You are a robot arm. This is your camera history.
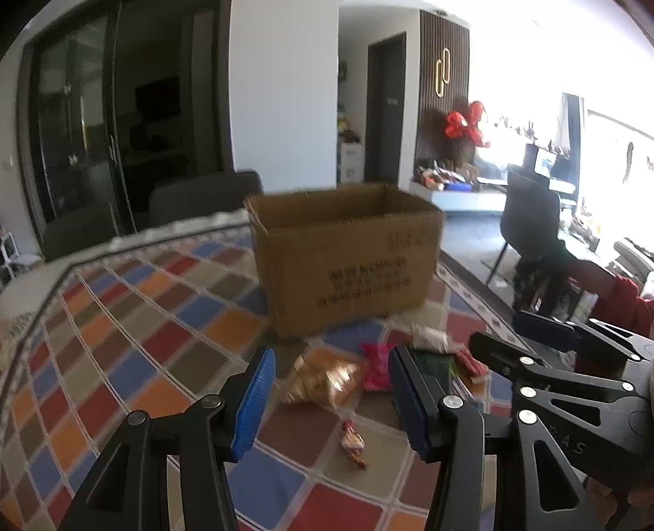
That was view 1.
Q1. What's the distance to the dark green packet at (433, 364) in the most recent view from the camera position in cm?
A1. 26.3

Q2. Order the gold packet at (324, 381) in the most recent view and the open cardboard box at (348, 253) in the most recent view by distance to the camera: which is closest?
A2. gold packet

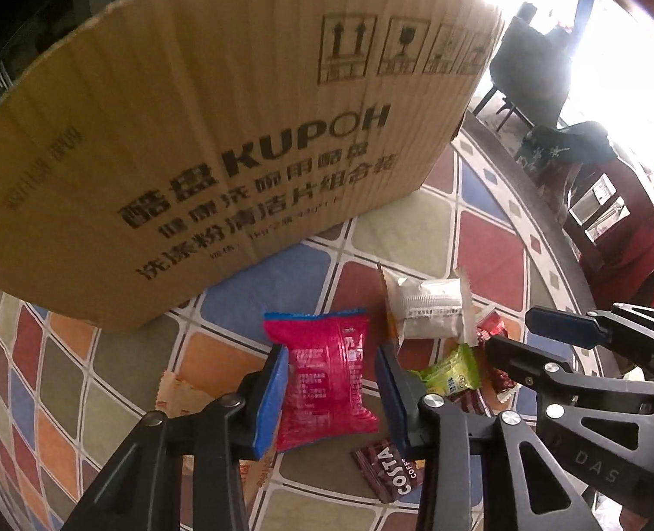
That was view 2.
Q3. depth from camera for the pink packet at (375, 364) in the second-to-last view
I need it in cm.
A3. 27.2

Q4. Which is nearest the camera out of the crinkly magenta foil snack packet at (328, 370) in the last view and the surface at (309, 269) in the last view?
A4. crinkly magenta foil snack packet at (328, 370) in the last view

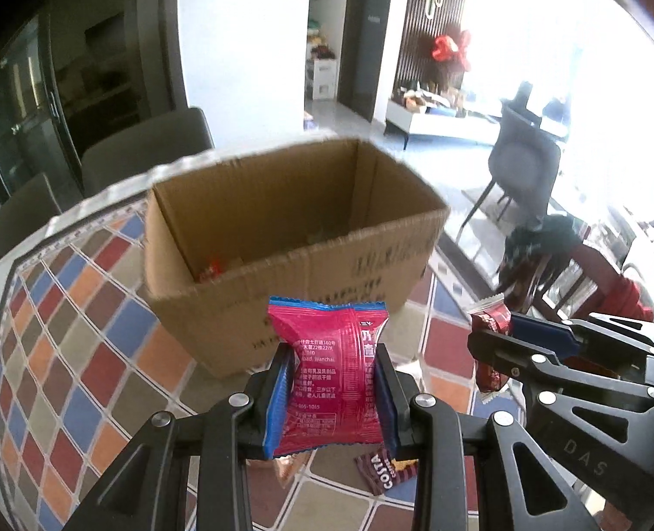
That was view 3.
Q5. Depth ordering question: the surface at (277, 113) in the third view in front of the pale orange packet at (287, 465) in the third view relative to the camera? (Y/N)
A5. N

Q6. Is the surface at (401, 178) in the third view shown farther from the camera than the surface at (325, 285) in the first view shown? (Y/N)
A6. N

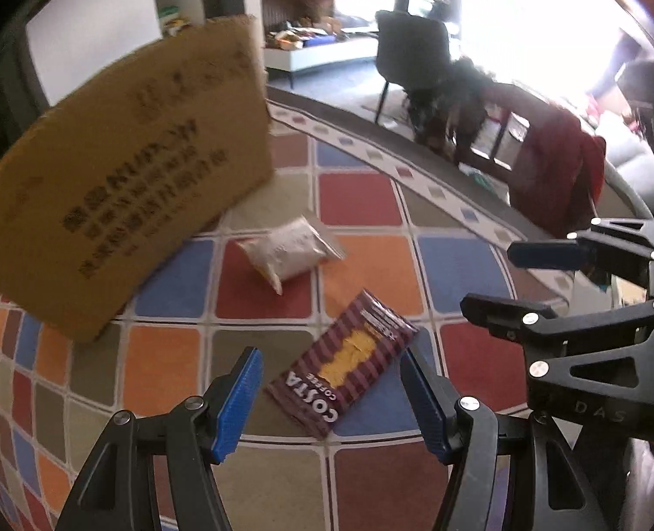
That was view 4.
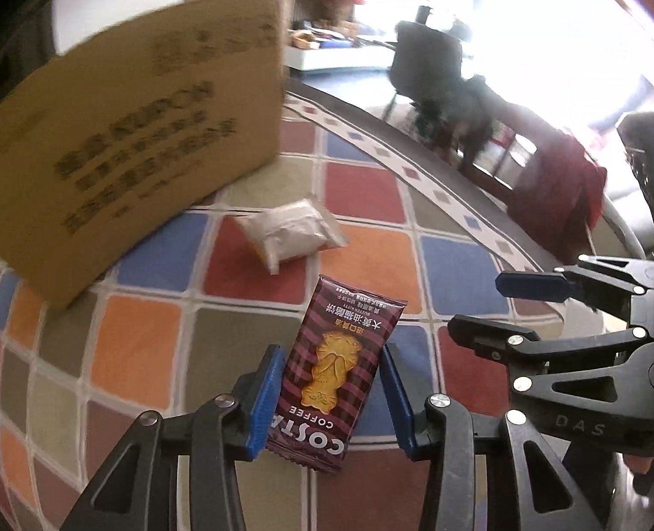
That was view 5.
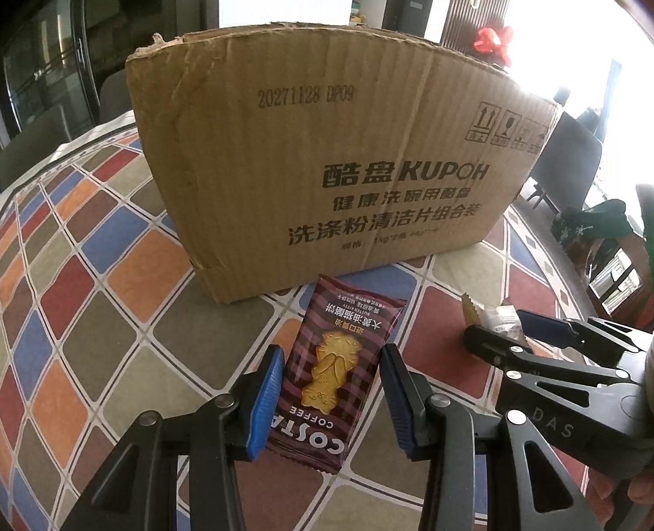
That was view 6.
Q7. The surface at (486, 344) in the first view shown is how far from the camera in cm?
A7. 12.8

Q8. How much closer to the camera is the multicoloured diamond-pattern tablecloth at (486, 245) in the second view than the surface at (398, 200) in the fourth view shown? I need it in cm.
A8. 4.5

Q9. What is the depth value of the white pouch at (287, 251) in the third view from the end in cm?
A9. 16.4

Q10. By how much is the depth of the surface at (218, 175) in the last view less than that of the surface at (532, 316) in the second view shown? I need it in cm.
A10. 4.0

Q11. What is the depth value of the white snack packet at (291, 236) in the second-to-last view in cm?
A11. 15.4

